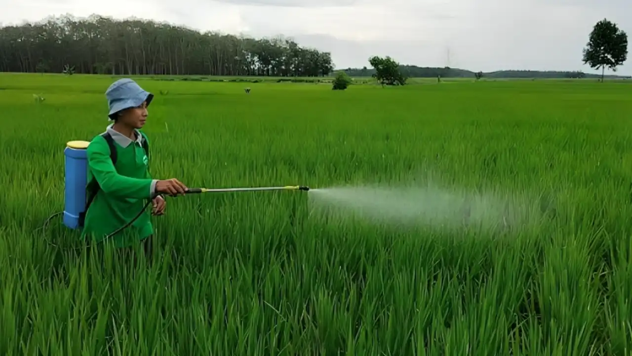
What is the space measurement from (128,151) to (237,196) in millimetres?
1022

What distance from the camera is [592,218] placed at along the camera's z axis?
8.88 ft

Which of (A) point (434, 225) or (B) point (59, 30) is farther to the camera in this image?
(B) point (59, 30)

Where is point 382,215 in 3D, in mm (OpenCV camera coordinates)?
(348, 198, 2688)

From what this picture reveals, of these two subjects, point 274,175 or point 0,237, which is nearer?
point 0,237

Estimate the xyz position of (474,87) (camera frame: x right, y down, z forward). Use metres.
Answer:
(8.87, -5.05, 28.72)

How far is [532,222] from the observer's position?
8.36 feet

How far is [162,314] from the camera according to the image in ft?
5.18

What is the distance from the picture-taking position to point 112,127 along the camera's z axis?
2.04 m

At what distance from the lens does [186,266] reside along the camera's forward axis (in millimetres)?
2029

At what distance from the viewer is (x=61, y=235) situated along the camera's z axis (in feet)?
7.64

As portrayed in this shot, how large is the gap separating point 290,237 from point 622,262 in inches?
53.7

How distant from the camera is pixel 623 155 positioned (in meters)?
4.81

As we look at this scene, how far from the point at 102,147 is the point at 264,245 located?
76 centimetres

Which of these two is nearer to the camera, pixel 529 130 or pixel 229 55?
pixel 529 130

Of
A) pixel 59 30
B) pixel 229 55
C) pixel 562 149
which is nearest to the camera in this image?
pixel 562 149

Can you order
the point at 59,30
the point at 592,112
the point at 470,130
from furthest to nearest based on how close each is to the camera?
the point at 59,30 > the point at 592,112 > the point at 470,130

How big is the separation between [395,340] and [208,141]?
4357mm

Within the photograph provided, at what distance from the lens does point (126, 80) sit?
198 cm

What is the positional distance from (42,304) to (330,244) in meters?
1.14

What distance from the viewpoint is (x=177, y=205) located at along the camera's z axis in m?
2.79

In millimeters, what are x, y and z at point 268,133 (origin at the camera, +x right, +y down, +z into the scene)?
(-587, -551, 6383)

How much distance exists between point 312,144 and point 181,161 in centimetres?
145
